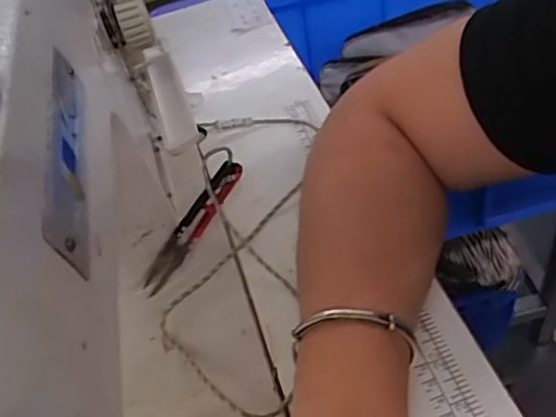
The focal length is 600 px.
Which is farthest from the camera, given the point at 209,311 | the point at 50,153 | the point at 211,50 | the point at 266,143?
the point at 211,50

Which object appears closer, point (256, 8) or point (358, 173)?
point (358, 173)

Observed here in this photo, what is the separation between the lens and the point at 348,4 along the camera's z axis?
2.654ft

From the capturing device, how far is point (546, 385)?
1.556 ft

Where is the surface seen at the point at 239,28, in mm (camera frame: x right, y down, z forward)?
(-39, -180, 600)

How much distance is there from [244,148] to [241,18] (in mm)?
198

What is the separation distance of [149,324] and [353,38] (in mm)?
577

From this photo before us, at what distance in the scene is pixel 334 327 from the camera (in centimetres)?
29.4

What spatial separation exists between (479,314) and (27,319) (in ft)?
2.567

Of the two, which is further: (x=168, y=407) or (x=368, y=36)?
(x=368, y=36)

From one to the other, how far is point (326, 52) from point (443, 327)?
1.829 ft

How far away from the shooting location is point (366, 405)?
26.8cm

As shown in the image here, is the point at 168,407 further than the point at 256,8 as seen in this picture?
No

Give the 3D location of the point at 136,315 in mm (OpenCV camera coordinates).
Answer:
(-90, 69, 385)

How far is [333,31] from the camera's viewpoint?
81.8 cm

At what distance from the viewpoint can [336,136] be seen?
35.9 cm

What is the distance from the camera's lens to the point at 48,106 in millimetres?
208

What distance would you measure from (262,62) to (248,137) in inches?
6.73

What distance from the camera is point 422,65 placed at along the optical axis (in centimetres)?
35.5

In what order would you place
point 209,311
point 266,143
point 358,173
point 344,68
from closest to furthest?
point 358,173 < point 209,311 < point 266,143 < point 344,68

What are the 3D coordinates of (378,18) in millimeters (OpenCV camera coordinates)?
(140, -263, 833)

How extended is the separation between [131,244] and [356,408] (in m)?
0.178

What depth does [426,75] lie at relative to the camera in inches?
13.78
